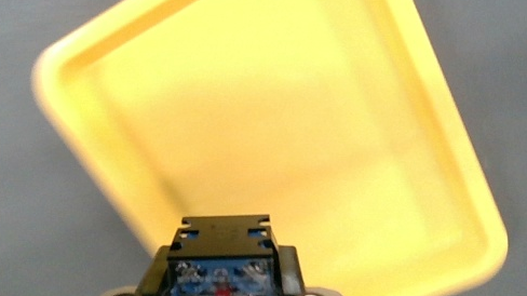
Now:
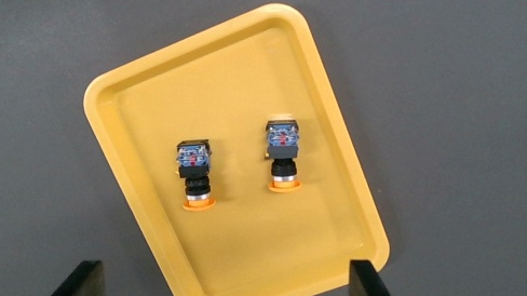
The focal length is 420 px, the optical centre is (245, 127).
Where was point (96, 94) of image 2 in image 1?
[55, 73]
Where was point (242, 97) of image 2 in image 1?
[276, 49]
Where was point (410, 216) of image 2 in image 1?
out of view
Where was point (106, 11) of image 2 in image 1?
out of view
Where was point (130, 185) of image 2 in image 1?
[129, 195]
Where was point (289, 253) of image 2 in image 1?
[360, 254]
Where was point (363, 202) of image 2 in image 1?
[470, 185]
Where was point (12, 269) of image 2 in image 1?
out of view
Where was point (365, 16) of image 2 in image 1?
out of view
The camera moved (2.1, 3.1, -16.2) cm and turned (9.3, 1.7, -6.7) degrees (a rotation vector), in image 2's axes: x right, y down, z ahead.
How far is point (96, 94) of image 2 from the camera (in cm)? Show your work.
In image 1: (55, 73)
Lens distortion: small
Without the rotation = (55, 73) rotated by (-9.3, -1.7, 6.7) degrees = (46, 119)
Parallax in x = 46 - 96 = -50 px
Pixels from centre = 46 - 245 = -199 px
Depth = (focal length * move right - pixels from centre * move ahead) / parallax = (420 * 2.1 - (-199) * (-16.2)) / (-50) = (882 - 3223.8) / (-50) = -2341.8 / (-50) = 46.8 cm
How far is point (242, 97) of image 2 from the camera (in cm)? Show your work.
In image 1: (276, 49)
Lens distortion: small
Without the rotation = (276, 49) rotated by (-9.3, -1.7, 6.7) degrees = (268, 121)
Parallax in x = 268 - 242 = 26 px
Pixels from centre = 268 - 245 = 23 px
Depth = (focal length * move right - pixels from centre * move ahead) / parallax = (420 * 2.1 - 23 * (-16.2)) / 26 = (882 - (-372.6)) / 26 = 1254.6 / 26 = 48.3 cm
